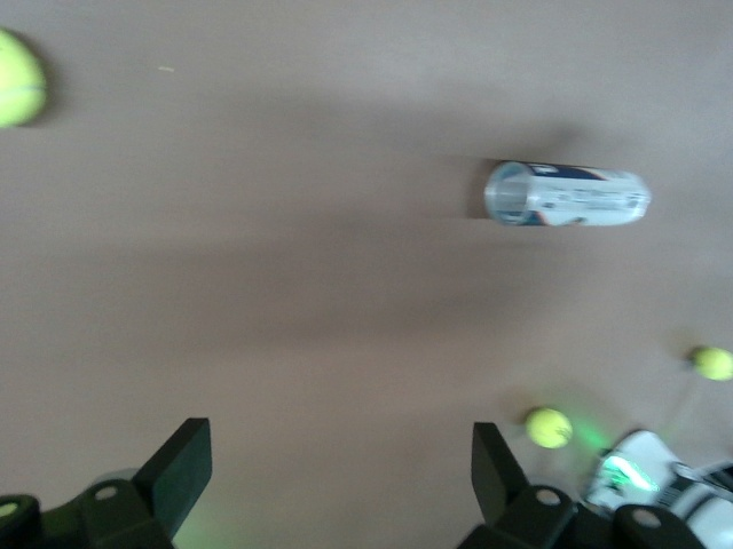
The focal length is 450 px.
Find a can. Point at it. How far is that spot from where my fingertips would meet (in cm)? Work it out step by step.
Where the fingertips would meet: pixel (342, 447), depth ≈ 16.4 cm
Can: pixel (568, 195), depth ≈ 52.0 cm
Forward = object depth − fingertip depth = 52.0 − 16.4 = 35.6 cm
Right of the fingertips ≈ 24.4 cm
Down from the fingertips ≈ -16.2 cm
Distance = √(forward² + right² + down²) = √(35.6² + 24.4² + (-16.2)²) = 46.1 cm
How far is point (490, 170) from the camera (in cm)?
54.7
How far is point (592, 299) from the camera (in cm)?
73.9
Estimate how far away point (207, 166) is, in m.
0.41
